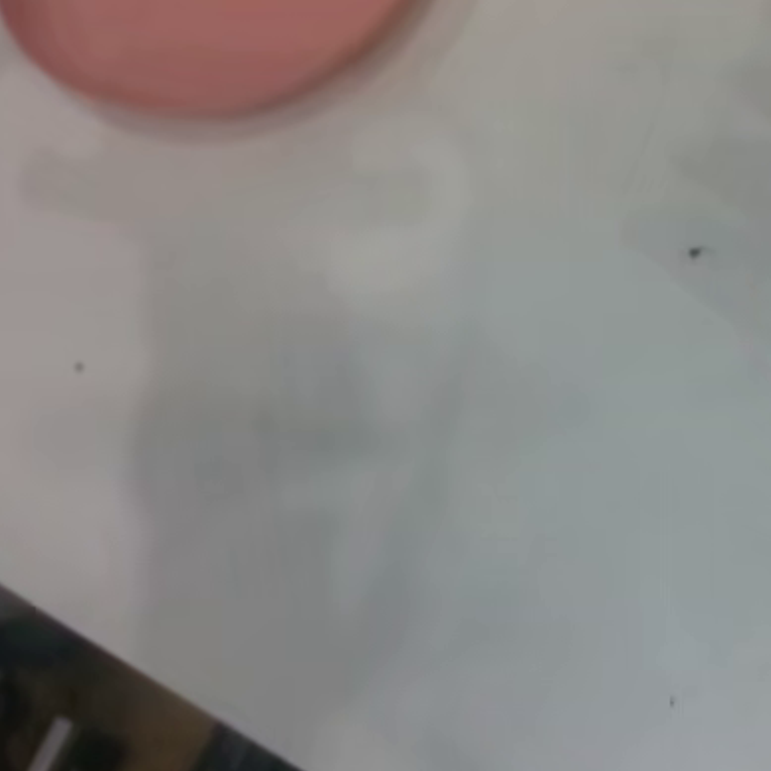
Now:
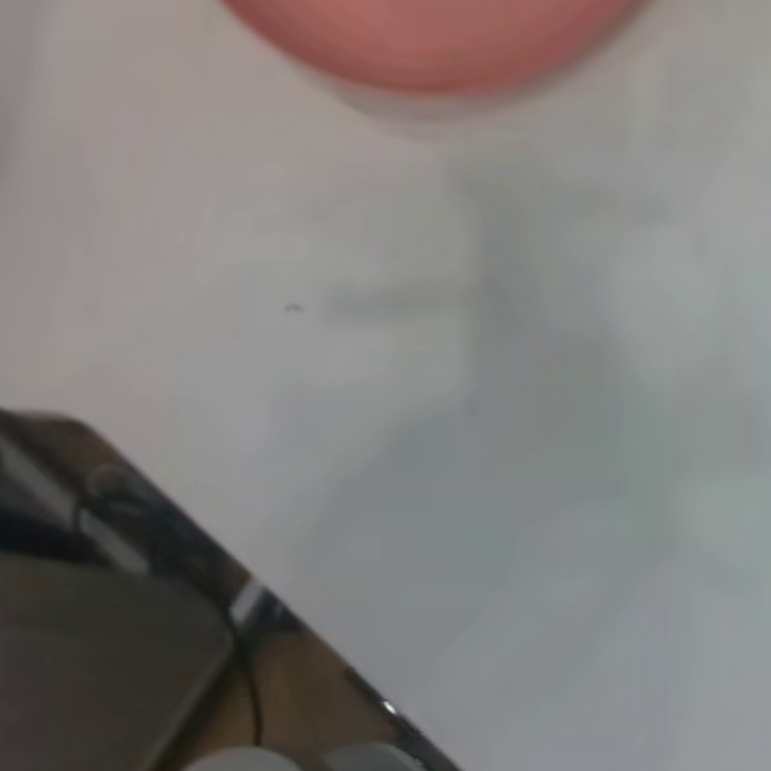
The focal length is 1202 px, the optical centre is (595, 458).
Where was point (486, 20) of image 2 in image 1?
[238, 91]
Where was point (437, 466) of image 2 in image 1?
[239, 489]
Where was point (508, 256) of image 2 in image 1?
[284, 292]
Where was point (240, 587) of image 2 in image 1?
[31, 758]
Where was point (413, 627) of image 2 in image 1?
[233, 640]
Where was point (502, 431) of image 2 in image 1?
[298, 447]
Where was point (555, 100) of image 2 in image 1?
[311, 153]
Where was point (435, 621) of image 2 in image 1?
[254, 631]
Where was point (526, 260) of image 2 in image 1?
[302, 294]
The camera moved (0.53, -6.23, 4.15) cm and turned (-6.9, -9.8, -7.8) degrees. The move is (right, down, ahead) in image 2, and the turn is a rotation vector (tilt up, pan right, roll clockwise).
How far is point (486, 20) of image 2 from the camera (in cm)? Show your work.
In image 1: (238, 91)
Lens distortion: small
Without the rotation = (238, 91) rotated by (6.9, 9.8, 7.8) degrees = (504, -92)
Disparity in y = -92 − 20 = -112 px
Pixels from centre = -92 − 458 = -550 px
Depth = (focal length × move down − pixels from centre × move ahead) ÷ disparity = (1202 × (-6.23) − (-550) × 4.15) ÷ (-112) = (-7488.46 − (-2282.5)) ÷ (-112) = -5205.96 ÷ (-112) = 46.5 cm
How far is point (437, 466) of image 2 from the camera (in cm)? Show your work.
In image 1: (239, 489)
Lens distortion: small
Without the rotation = (239, 489) rotated by (6.9, 9.8, 7.8) degrees = (461, 312)
Disparity in y = 312 − 466 = -154 px
Pixels from centre = 312 − 458 = -146 px
Depth = (focal length × move down − pixels from centre × move ahead) ÷ disparity = (1202 × (-6.23) − (-146) × 4.15) ÷ (-154) = (-7488.46 − (-605.9)) ÷ (-154) = -6882.56 ÷ (-154) = 44.7 cm
